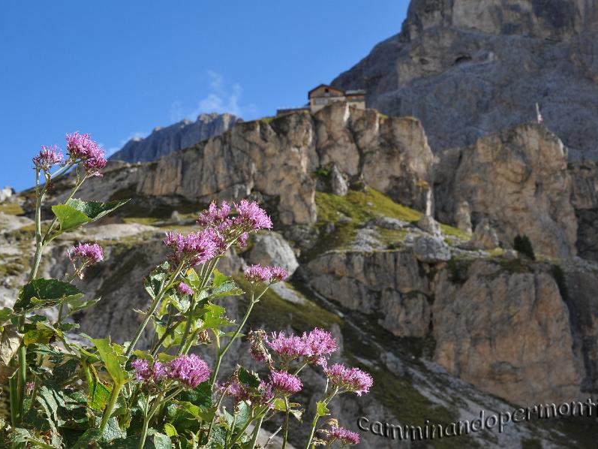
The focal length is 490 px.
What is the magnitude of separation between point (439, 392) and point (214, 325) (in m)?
65.1

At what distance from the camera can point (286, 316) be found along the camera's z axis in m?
63.4

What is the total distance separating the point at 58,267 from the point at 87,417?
70543mm

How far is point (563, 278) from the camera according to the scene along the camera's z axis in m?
77.3

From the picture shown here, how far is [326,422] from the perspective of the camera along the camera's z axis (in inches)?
200

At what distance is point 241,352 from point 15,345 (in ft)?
180

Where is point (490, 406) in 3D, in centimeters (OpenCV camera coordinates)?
(2486, 2365, 6399)

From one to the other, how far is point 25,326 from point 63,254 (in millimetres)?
71427

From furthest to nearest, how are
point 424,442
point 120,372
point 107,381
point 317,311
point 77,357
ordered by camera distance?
point 317,311 > point 424,442 > point 107,381 > point 77,357 > point 120,372

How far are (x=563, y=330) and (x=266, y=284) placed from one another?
3094 inches

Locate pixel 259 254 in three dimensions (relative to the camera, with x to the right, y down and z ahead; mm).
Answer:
(-6234, 4778, 77711)

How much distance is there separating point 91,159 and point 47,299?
1.68 metres

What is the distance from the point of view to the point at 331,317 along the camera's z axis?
72.1m

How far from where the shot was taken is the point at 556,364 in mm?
70526

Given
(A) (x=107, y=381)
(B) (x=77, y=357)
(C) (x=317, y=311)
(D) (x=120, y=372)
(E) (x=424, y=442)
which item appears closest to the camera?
(D) (x=120, y=372)

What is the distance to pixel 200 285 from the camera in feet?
14.0

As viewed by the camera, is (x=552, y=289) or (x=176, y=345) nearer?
(x=176, y=345)

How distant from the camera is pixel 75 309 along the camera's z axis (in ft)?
13.1

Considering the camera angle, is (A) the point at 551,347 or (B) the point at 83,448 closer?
(B) the point at 83,448

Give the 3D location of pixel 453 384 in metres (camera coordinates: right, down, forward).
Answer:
(21.47, 22.26, 68.47)

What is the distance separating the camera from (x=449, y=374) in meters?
71.0

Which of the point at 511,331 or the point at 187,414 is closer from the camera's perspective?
the point at 187,414

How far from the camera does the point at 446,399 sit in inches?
2416
